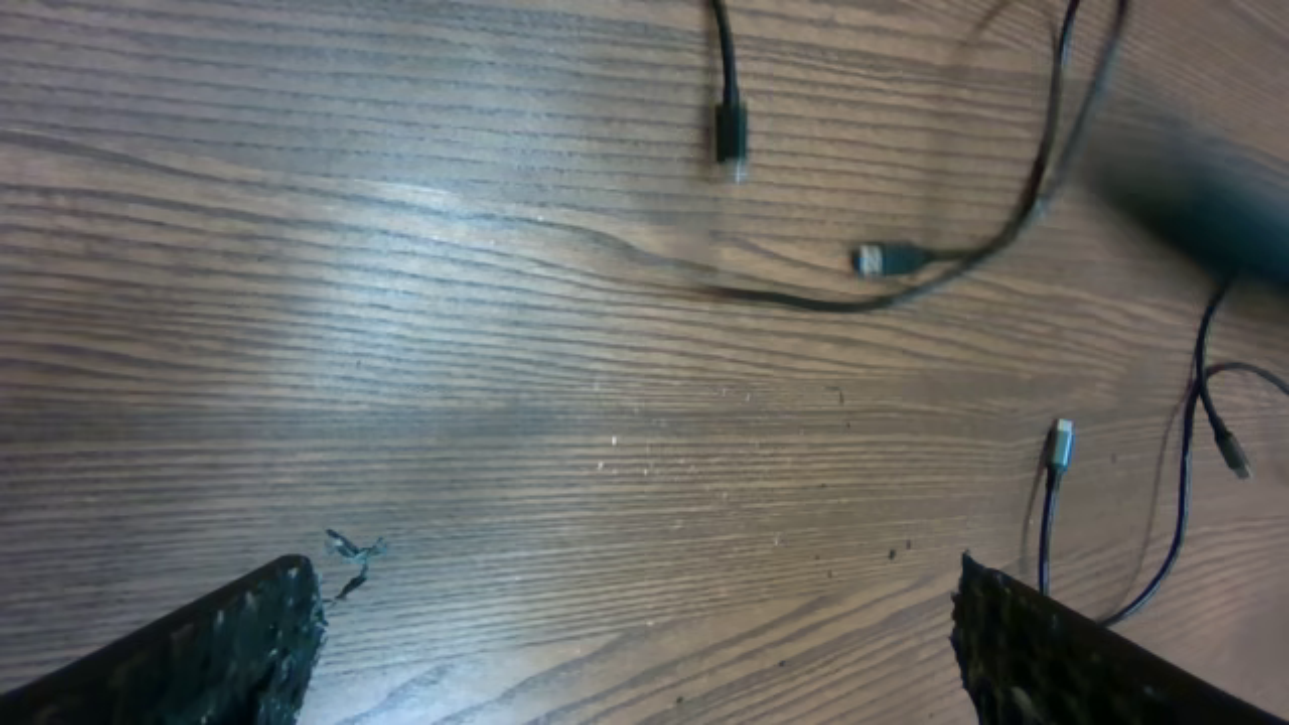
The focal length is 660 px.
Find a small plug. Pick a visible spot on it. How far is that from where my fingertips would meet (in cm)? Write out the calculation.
Where the fingertips would meet: pixel (639, 595), depth: about 9.5 cm
Small plug: pixel (732, 111), depth: about 26.4 cm
Ahead = object depth - fingertip depth = 26.4 - 9.5 = 16.9 cm
Right of the fingertips: about 3.5 cm
Down from the fingertips: about -13.5 cm
Straight-line distance = sqrt(ahead^2 + right^2 + down^2) = sqrt(16.9^2 + 3.5^2 + (-13.5)^2) = 21.9 cm
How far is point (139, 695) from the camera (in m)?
0.062
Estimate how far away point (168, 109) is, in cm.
18.1
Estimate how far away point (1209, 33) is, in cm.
43.5
